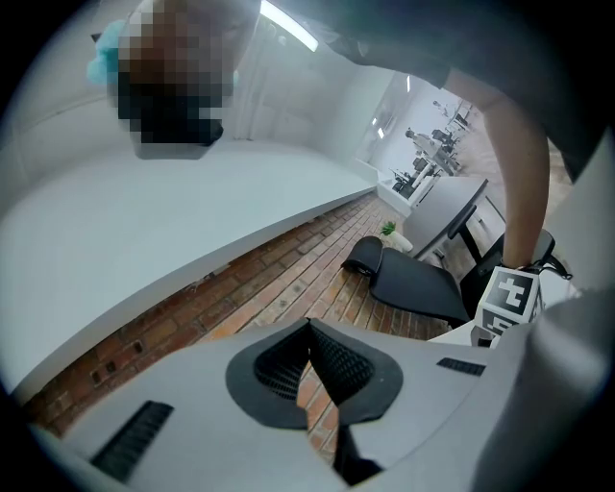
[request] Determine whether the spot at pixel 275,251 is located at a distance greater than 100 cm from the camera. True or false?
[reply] false
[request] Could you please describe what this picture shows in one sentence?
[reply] A fisheye view from a gripper with black jaws shows a room with a brick-pattern floor, a black chair, pale tables, a green plant, a person whose face is pixelated, and an arm reaching down near a black-and-white marker cube.
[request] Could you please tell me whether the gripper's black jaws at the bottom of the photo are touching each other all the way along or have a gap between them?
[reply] They have a gap between them
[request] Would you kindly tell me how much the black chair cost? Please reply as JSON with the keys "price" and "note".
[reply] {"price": null, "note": "The price of the chair can't be told from the photo."}
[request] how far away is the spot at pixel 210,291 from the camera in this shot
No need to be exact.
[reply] 40 cm
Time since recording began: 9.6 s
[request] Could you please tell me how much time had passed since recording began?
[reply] 9.6 seconds
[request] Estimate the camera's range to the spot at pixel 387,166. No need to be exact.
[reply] 426 cm
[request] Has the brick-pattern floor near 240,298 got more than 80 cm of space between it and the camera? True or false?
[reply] false
